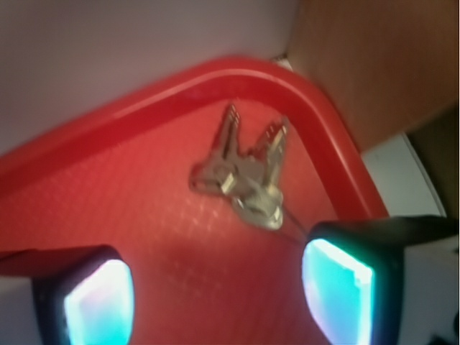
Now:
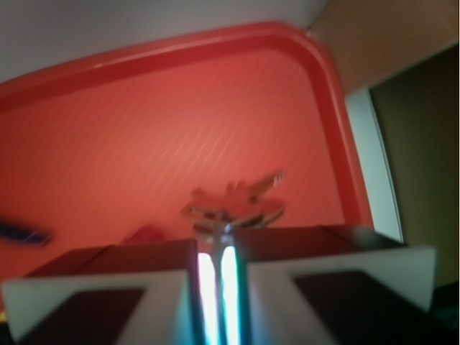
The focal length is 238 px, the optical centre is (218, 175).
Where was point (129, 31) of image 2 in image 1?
out of view
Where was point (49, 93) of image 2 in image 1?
out of view
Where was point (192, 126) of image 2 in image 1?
[112, 244]
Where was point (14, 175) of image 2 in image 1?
out of view
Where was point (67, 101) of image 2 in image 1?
out of view
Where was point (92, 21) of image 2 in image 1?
out of view
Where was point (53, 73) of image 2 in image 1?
out of view
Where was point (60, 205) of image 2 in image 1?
out of view
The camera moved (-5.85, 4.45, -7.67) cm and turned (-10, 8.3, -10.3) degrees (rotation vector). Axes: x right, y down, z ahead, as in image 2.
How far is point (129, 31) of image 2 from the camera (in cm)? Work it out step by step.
In image 1: out of view, so can't triangulate
Depth by eye ≈ 16.6 cm
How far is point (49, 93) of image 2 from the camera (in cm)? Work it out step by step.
In image 1: out of view, so can't triangulate
Depth by eye ≈ 18.3 cm
